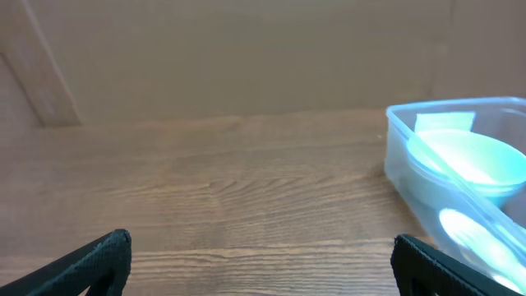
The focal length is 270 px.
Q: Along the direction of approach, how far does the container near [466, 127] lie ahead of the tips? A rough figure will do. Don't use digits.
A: twenty-eight centimetres
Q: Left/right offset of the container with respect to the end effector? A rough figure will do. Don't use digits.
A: twenty-eight centimetres right
